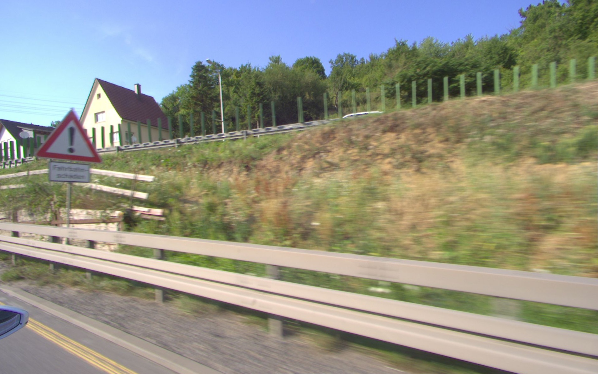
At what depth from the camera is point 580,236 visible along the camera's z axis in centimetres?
414

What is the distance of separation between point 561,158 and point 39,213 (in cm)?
1593

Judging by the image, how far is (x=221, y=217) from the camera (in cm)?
718

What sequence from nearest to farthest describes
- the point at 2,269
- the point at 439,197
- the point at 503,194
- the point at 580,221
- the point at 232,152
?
the point at 580,221
the point at 503,194
the point at 439,197
the point at 2,269
the point at 232,152

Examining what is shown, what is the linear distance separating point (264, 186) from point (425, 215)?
371 centimetres

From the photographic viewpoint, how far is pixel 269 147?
43.4 feet

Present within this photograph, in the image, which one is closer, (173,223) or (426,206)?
(426,206)

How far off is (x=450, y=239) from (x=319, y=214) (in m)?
2.42

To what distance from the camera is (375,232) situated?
5.66m

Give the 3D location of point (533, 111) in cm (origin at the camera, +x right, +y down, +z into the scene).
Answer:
(714, -238, 934)

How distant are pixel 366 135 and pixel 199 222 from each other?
6.57 metres

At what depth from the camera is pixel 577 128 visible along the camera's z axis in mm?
8237

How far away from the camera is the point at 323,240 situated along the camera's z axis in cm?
586

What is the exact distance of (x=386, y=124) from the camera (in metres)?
10.9

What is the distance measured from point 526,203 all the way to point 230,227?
5899mm

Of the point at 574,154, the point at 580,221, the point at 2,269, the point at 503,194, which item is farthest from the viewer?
the point at 574,154

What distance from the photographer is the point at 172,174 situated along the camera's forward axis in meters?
11.9

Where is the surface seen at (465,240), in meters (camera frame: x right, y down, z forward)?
(2.54, 0.70, 4.69)

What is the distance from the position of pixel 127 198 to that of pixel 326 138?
284 inches

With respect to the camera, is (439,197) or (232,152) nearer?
(439,197)

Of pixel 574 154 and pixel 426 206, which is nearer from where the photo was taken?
pixel 426 206

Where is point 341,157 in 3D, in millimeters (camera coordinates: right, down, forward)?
(1449, -1166, 10580)

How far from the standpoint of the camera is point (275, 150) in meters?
12.8
